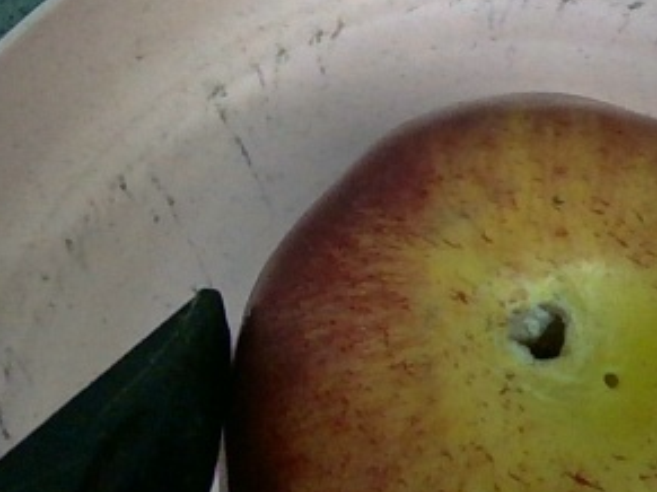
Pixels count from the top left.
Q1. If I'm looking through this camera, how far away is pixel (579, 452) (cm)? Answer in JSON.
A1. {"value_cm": 7.7}

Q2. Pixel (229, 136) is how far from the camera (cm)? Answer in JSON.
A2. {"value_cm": 16.9}

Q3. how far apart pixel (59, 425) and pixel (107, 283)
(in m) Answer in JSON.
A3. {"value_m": 0.086}

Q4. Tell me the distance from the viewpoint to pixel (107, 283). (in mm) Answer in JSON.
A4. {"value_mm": 166}

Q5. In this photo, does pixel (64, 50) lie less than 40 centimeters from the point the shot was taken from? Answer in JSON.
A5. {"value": true}

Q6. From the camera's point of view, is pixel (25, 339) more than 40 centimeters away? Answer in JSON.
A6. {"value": false}

